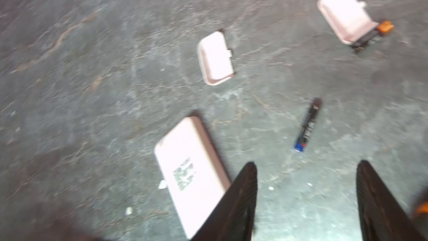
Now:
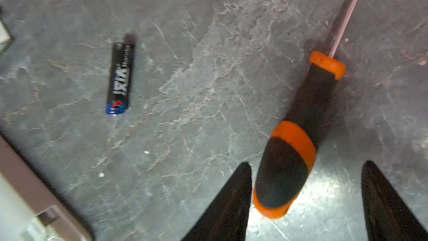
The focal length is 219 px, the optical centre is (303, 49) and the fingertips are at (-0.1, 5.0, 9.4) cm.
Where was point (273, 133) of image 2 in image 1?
[424, 208]
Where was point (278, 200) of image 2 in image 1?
out of view
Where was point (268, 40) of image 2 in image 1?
[421, 138]
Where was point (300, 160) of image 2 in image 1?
out of view
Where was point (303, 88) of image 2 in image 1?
out of view
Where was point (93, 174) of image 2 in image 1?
[264, 186]
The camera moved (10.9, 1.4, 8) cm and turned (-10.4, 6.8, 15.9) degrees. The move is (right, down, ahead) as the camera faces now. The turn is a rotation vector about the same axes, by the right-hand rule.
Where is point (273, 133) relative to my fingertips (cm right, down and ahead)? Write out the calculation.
Same point in image 1: (424, 208)
Lens distortion: small
With the camera's turn undone = (424, 208) rotated by (10.4, -6.8, -15.9) degrees = (411, 118)
Disparity in x = 411 - 273 = 138 px
Pixels from centre = 411 - 303 = 108 px
Depth = (focal length · move right - pixels from centre · move ahead) / disparity = (219 · 10.9 - 108 · 8) / 138 = (2387.1 - 864) / 138 = 1523.1 / 138 = 11.0 cm
Right of the camera ≈ -1.5 cm
Down from the camera ≈ 4.0 cm
Offset = (right, down, depth) - fingertips = (-1.5, 4.0, 11.0) - (-0.1, 5.0, 9.4) = (-1.4, -1.0, 1.6) cm
Would the fingertips close on that exact spot? no
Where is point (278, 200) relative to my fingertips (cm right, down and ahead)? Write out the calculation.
Same point in image 1: out of view, so can't triangulate
Depth ≈ 10.1 cm
Right of the camera ≈ -1.2 cm
Down from the camera ≈ 6.5 cm
Offset = (right, down, depth) - fingertips = (-1.2, 6.5, 10.1) - (-0.1, 5.0, 9.4) = (-1.1, 1.5, 0.7) cm
Would the fingertips close on that exact spot? maybe
